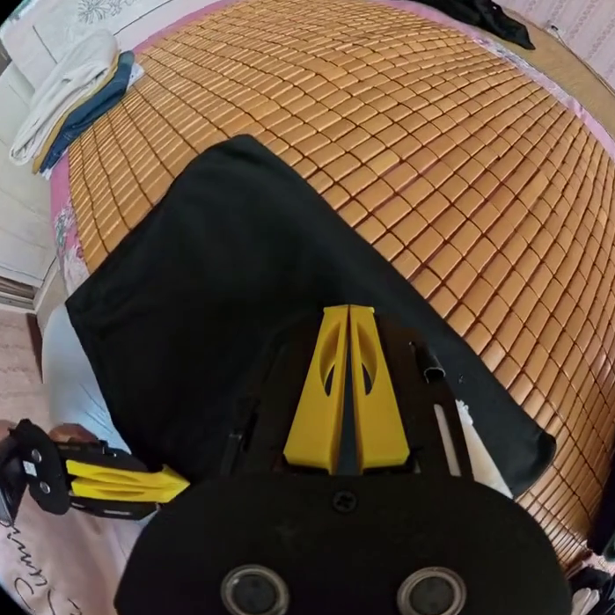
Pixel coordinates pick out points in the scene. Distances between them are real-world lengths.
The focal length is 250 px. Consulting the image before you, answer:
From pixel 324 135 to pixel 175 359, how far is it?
0.29 metres

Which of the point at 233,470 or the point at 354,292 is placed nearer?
the point at 233,470

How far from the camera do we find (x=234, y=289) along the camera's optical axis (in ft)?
0.70

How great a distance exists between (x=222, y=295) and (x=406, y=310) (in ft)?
0.53

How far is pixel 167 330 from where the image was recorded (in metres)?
0.22

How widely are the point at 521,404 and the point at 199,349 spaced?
0.31 meters

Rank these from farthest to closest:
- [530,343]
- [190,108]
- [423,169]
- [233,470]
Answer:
[190,108], [423,169], [530,343], [233,470]

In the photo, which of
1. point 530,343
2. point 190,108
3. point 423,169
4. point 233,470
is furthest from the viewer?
point 190,108

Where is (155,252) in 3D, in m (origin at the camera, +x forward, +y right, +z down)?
(0.230, -0.158, -0.055)

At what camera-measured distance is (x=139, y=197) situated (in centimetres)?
27.3

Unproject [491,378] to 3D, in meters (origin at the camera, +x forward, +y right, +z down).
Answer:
(0.181, 0.166, 0.066)

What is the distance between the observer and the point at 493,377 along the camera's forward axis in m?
0.18

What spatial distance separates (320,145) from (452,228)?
17.5 centimetres

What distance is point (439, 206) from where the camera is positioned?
0.742 ft

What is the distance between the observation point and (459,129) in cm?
24.2

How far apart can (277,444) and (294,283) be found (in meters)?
0.16

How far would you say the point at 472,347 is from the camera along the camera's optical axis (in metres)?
0.19

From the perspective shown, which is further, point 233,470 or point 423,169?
point 423,169

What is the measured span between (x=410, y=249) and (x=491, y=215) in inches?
4.55

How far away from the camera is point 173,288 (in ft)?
0.73

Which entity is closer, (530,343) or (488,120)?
(530,343)

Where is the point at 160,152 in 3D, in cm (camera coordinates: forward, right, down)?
(28.4, -21.7, -21.6)

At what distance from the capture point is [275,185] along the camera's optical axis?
223 mm
